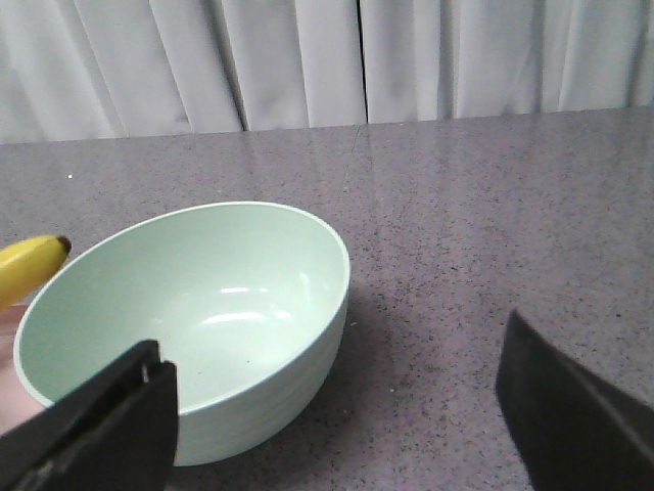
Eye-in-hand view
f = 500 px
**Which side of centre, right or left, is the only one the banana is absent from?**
right

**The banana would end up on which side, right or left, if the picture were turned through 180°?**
right

